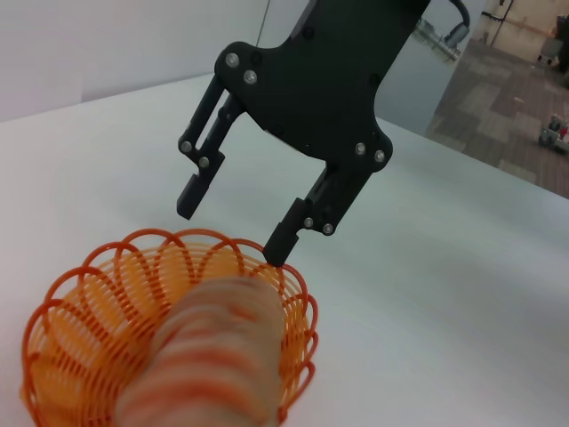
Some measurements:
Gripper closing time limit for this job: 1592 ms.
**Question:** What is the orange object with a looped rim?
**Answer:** It is a woven basket.

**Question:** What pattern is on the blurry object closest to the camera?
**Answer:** It has reddish-orange stripes on a pale tan surface.

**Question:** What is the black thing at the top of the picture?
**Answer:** It is a robot gripper with two jointed fingers.

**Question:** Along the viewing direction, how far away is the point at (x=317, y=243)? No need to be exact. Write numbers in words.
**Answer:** four hundred sixty-five millimetres

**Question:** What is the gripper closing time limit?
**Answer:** 1592 ms

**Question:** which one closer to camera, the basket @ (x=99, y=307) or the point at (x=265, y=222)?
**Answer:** the basket @ (x=99, y=307)

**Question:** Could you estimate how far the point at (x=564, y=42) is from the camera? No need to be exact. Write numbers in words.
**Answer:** five thousand seventy-six millimetres

